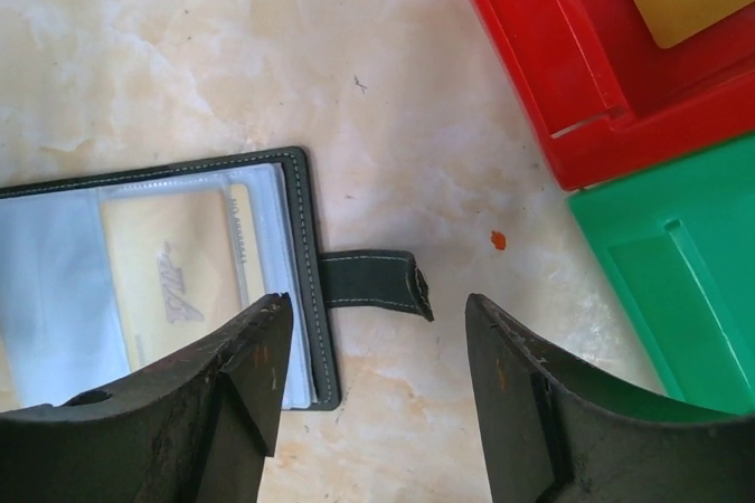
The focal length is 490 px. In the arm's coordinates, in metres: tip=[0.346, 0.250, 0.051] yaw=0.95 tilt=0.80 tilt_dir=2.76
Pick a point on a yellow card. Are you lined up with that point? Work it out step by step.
Yellow card: at (166, 229)
Where the gripper would land if it went straight down: (395, 286)
Offset right in the picture ≈ -0.090 m
Offset up in the picture ≈ 0.019 m
Picture right, in the arm's axes = (cos(yaw), sin(yaw)) = (cos(0.95), sin(0.95)) = (0.582, 0.813)
Picture up, in the arm's axes = (-sin(yaw), cos(yaw)) = (-0.813, 0.582)
Move = offset right * picture right + offset up * picture up = -0.090 * (0.582, 0.813) + 0.019 * (-0.813, 0.582) = (-0.068, -0.062) m
New position = tip + move = (0.346, 0.250) + (-0.068, -0.062) = (0.278, 0.188) m
Length of the move = sqrt((-0.068)^2 + (-0.062)^2) = 0.092 m
Lined up (within 0.02 m)? 0.092 >= 0.02, so no
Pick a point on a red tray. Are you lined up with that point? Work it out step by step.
Red tray: at (630, 101)
Where the gripper would land if it went straight down: (395, 286)
Offset right in the picture ≈ 0.065 m
Offset up in the picture ≈ 0.057 m
Picture right, in the arm's axes = (cos(yaw), sin(yaw)) = (cos(0.95), sin(0.95)) = (0.582, 0.813)
Picture up, in the arm's axes = (-sin(yaw), cos(yaw)) = (-0.813, 0.582)
Move = offset right * picture right + offset up * picture up = 0.065 * (0.582, 0.813) + 0.057 * (-0.813, 0.582) = (-0.009, 0.086) m
New position = tip + move = (0.346, 0.250) + (-0.009, 0.086) = (0.337, 0.336) m
Length of the move = sqrt((-0.009)^2 + 0.086^2) = 0.086 m
Lined up (within 0.02 m)? 0.086 >= 0.02, so no
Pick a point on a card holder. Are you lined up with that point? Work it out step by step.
Card holder: at (60, 250)
Where the gripper would land if it went straight down: (395, 286)
Offset right in the picture ≈ -0.140 m
Offset up in the picture ≈ 0.009 m
Picture right, in the arm's axes = (cos(yaw), sin(yaw)) = (cos(0.95), sin(0.95)) = (0.582, 0.813)
Picture up, in the arm's axes = (-sin(yaw), cos(yaw)) = (-0.813, 0.582)
Move = offset right * picture right + offset up * picture up = -0.140 * (0.582, 0.813) + 0.009 * (-0.813, 0.582) = (-0.089, -0.109) m
New position = tip + move = (0.346, 0.250) + (-0.089, -0.109) = (0.257, 0.141) m
Length of the move = sqrt((-0.089)^2 + (-0.109)^2) = 0.141 m
Lined up (within 0.02 m)? 0.141 >= 0.02, so no
